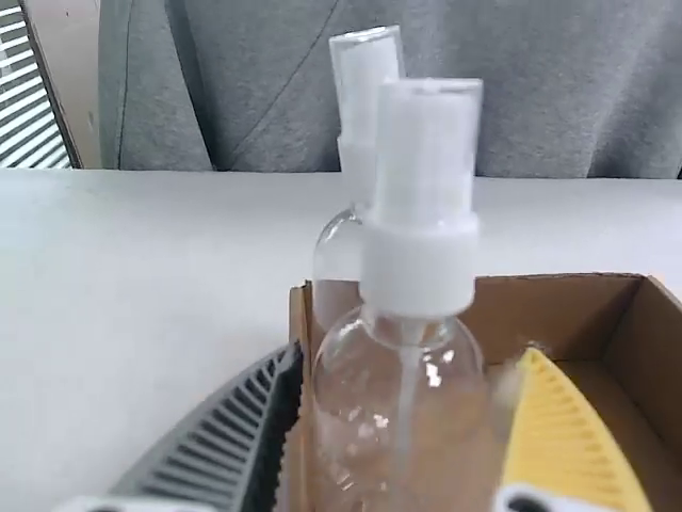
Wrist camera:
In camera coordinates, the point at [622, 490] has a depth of 78 mm.
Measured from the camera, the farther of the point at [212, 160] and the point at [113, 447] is the point at [212, 160].
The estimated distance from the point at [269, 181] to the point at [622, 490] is 369 mm.
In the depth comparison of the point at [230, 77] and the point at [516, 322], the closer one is the point at [516, 322].
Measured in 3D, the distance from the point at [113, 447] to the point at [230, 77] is 271 mm.
